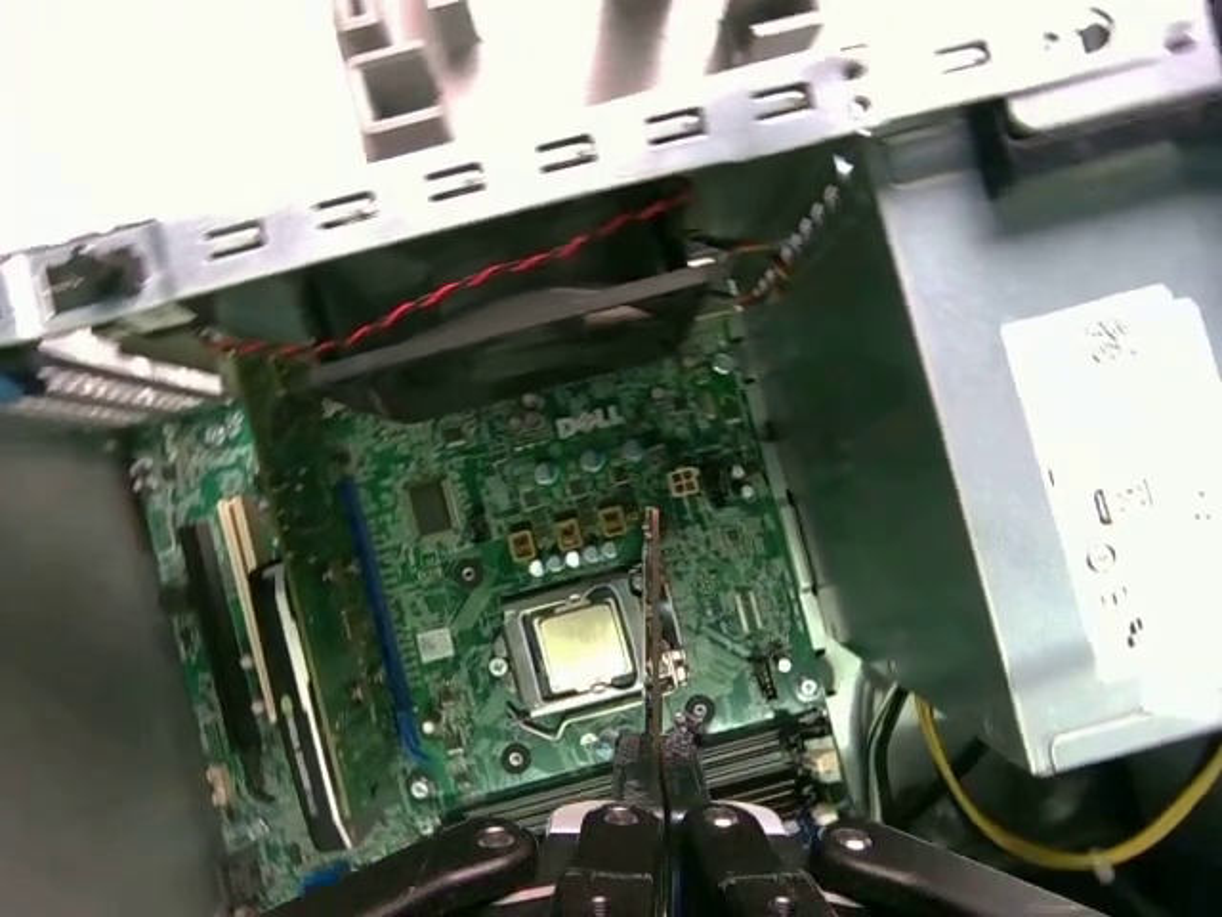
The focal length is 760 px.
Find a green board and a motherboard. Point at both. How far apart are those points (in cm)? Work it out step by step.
Green board: pixel (583, 453), depth: about 29.4 cm
Motherboard: pixel (405, 600), depth: about 29.9 cm
Gap in the image plane: about 9.1 cm
Depth gap = 29.9 - 29.4 = 0.5 cm
Distance = sqrt(gap in the image plane^2 + depth gap^2) = sqrt(9.1^2 + 0.5^2) = 9.1 cm
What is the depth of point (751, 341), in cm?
30.6
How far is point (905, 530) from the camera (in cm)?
19.6
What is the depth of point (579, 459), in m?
0.301
